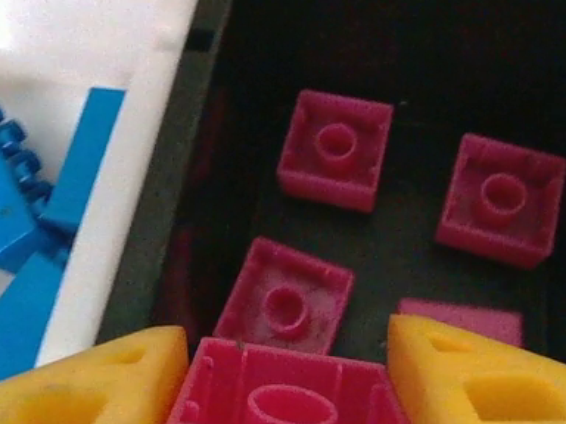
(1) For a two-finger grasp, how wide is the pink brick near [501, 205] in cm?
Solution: about 3.2 centimetres
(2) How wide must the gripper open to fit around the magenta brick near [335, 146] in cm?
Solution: about 3.1 centimetres
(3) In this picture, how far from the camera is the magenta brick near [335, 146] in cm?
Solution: about 19.3 centimetres
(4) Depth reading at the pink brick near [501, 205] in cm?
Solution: about 18.1 centimetres
